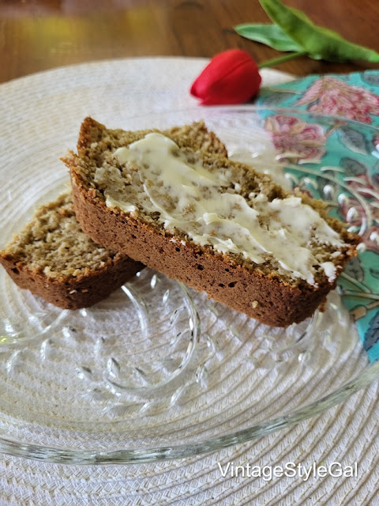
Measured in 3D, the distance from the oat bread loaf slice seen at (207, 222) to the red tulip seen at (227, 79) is 5 inches.
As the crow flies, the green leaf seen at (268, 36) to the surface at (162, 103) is 3 inches.
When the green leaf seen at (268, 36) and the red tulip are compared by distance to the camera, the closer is the red tulip.
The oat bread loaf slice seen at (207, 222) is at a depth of 11 inches.
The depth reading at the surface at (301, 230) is 12 inches.
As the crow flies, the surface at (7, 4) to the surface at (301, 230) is 11 inches.
